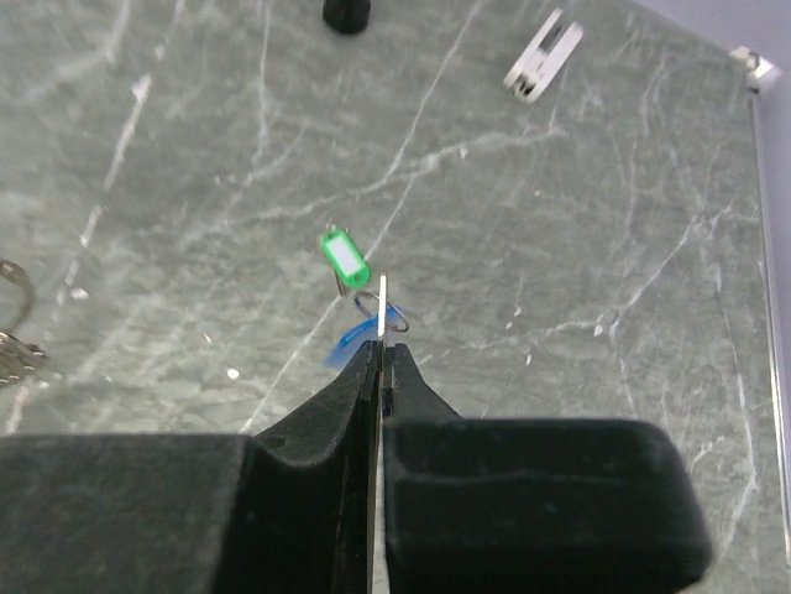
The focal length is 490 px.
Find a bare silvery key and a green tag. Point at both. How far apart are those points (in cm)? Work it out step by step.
Bare silvery key: pixel (20, 358), depth ≈ 29.9 cm
Green tag: pixel (339, 248), depth ≈ 37.1 cm
Offset across the image ≈ 20.3 cm
Depth offset = 37.1 − 29.9 = 7.2 cm
Straight-line distance = √(offset across the image² + depth offset²) = √(20.3² + 7.2²) = 21.5 cm
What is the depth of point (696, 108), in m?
0.535
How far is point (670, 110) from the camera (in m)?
0.523
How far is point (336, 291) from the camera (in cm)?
36.6
